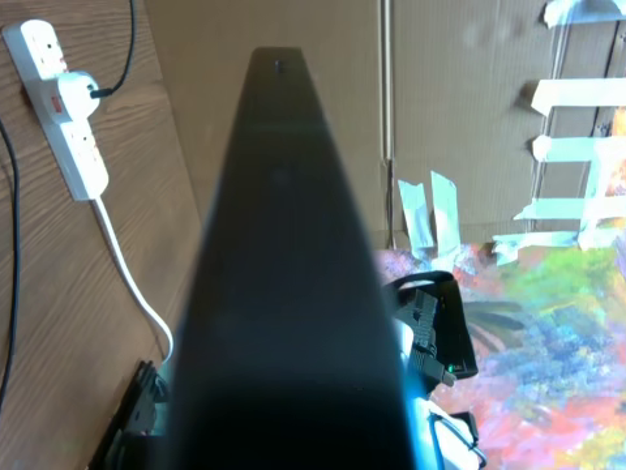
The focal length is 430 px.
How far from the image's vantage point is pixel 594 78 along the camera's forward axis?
82.9 cm

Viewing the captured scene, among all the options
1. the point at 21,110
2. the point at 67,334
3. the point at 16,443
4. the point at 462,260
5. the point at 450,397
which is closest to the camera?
the point at 16,443

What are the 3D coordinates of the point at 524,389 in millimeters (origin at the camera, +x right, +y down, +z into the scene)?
(617, 452, 1278)

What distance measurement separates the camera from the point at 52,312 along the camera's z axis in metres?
0.464

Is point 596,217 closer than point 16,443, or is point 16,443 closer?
point 16,443

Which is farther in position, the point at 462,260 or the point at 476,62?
the point at 462,260

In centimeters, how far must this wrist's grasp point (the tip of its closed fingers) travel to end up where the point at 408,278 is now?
19.3

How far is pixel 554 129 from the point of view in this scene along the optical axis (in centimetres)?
88.0

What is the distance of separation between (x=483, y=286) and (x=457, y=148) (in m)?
0.382

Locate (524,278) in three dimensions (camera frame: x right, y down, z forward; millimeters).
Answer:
(516, 107, 1072)

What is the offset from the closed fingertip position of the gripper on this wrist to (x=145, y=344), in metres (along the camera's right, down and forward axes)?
(-0.267, 0.145, 0.581)

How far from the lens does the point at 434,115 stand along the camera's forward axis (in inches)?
34.07

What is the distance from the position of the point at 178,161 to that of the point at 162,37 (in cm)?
24.0

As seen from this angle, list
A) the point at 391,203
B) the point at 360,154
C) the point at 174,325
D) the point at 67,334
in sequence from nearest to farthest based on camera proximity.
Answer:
the point at 67,334
the point at 174,325
the point at 360,154
the point at 391,203

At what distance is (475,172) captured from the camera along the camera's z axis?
3.046 feet

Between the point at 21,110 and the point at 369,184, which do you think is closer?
the point at 21,110

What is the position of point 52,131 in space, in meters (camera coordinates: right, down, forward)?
(-0.302, -0.121, 0.469)

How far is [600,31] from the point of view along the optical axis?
788mm

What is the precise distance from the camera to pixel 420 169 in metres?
0.923

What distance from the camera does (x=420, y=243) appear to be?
1016mm

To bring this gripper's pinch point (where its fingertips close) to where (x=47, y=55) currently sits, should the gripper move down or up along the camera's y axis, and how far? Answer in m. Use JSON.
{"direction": "up", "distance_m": 0.234}

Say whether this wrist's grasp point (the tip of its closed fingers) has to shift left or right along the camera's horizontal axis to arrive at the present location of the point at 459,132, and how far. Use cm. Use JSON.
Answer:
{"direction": "right", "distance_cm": 30.4}

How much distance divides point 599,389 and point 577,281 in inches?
16.33

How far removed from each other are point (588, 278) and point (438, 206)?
1.414 ft

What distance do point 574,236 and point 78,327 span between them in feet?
3.358

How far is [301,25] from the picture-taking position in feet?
2.566

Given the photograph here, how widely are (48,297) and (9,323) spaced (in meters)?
0.062
